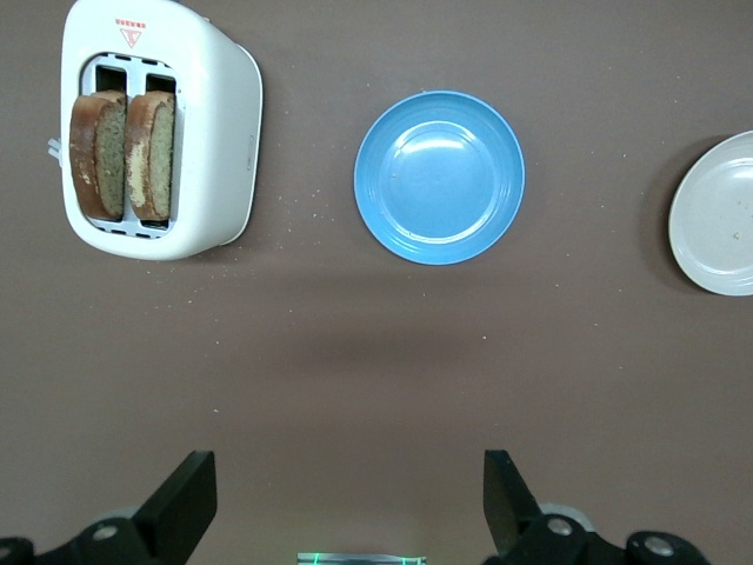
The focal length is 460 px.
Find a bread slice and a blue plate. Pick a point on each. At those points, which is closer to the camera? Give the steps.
Bread slice: at (98, 118), depth ≈ 35.0 cm
Blue plate: at (440, 171), depth ≈ 54.4 cm
Depths: 35.0 < 54.4
Closer to the camera: bread slice
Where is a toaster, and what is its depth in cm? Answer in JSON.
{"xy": [134, 47], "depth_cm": 37.0}
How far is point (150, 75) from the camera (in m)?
0.383
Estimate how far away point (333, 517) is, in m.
0.672
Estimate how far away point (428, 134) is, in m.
0.532
